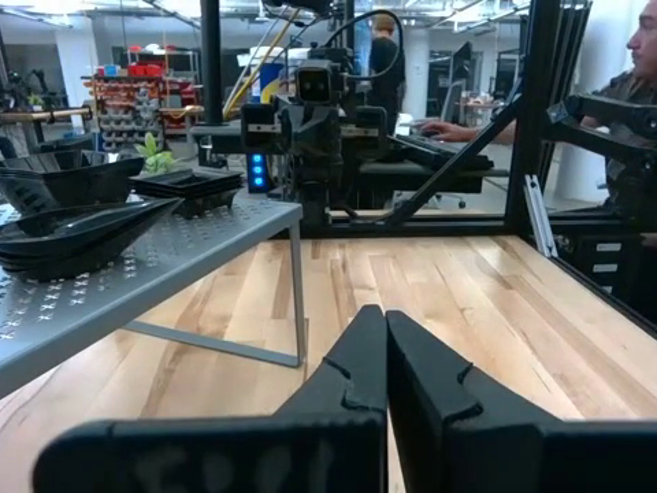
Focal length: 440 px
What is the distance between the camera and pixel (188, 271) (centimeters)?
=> 25.1cm
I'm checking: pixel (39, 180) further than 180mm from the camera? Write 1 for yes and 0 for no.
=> 1
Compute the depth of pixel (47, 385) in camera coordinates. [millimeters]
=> 409mm
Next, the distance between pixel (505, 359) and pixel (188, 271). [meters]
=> 0.321m
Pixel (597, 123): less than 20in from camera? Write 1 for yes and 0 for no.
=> 0
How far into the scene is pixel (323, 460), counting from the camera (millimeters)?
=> 36mm
